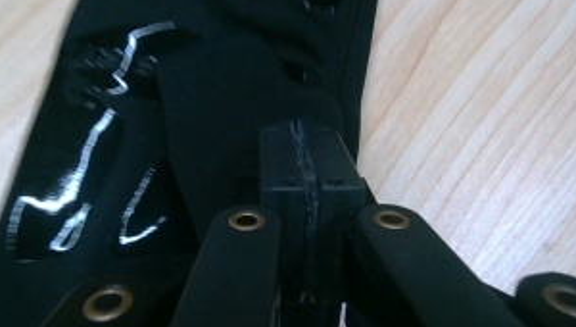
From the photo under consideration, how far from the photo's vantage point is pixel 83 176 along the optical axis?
0.343ft

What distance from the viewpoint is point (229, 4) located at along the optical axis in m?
0.125

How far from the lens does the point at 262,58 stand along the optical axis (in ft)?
0.394

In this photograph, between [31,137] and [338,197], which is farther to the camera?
[31,137]

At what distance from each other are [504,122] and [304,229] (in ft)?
0.289

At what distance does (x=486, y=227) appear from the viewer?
126 millimetres

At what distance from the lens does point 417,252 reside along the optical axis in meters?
0.067

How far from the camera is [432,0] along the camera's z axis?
0.149 m

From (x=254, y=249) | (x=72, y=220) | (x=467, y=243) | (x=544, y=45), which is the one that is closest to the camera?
(x=254, y=249)

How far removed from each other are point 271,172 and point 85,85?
6.6 centimetres

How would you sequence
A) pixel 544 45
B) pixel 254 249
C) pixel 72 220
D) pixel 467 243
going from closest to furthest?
pixel 254 249 → pixel 72 220 → pixel 467 243 → pixel 544 45

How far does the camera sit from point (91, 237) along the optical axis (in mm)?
101

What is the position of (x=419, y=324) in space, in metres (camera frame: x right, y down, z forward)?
(0.017, 0.020, 0.054)

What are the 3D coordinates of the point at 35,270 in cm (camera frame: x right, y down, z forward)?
(-6.2, 2.6, 9.8)

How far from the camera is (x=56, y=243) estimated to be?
0.100 meters

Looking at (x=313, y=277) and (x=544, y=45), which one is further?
(x=544, y=45)

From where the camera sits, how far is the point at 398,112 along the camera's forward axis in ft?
0.445

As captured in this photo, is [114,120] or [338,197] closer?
[338,197]

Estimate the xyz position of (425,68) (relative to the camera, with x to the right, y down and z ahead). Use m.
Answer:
(0.045, -0.032, 0.141)

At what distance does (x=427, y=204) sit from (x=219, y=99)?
2.71 inches

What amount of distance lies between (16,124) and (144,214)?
0.060m

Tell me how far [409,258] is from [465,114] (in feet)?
0.282

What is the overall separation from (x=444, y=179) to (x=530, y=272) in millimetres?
35
